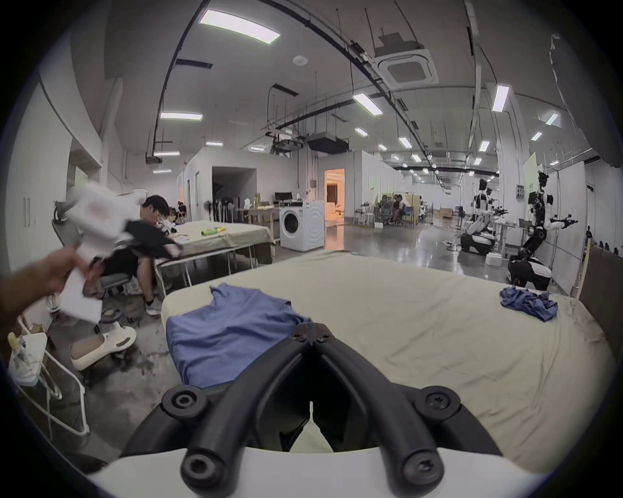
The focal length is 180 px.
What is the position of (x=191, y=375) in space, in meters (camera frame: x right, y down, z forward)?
(-0.257, 0.272, 0.281)

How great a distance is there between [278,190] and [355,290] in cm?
737.6

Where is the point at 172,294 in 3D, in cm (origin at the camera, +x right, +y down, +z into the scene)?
(-58.3, 18.8, 62.2)

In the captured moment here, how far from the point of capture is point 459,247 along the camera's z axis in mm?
3275

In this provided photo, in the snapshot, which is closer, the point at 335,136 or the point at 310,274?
the point at 310,274

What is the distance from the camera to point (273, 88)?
475.8 cm

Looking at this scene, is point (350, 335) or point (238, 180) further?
point (238, 180)

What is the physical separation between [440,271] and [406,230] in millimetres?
5240

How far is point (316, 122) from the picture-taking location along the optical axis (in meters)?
6.648

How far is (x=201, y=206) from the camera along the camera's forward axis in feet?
18.682

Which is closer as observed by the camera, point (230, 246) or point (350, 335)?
point (350, 335)

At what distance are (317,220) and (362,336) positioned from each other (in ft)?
9.075

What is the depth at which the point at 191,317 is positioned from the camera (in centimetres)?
48.1

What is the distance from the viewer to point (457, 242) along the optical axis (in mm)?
3547

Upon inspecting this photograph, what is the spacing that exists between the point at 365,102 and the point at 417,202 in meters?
4.223

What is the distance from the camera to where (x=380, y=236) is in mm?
4538

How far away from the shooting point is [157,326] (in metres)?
0.983
